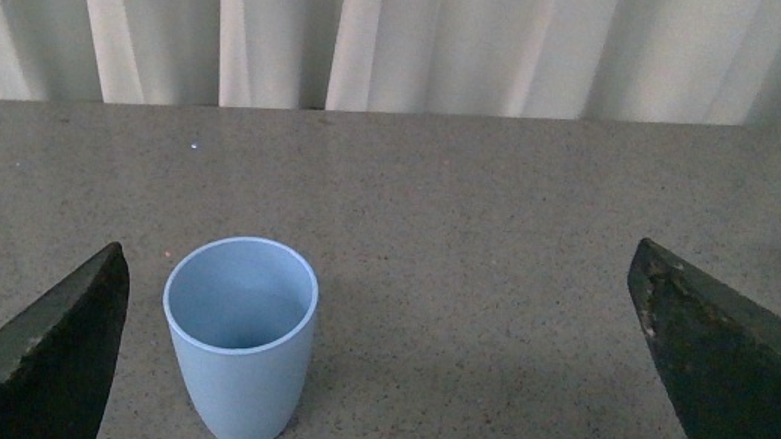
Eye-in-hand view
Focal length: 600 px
(1) Horizontal alignment with the blue cup requires moving which way, left or right?
Solution: left
(2) Robot self-check: advance 4in in gripper direction; still short of the blue cup? Write 1 for yes and 0 for no.
Solution: 1
(3) on the wrist cam picture how far up or down is the blue cup from where the fingers aim
In inches, please. Roughly is fine.
Solution: down 7
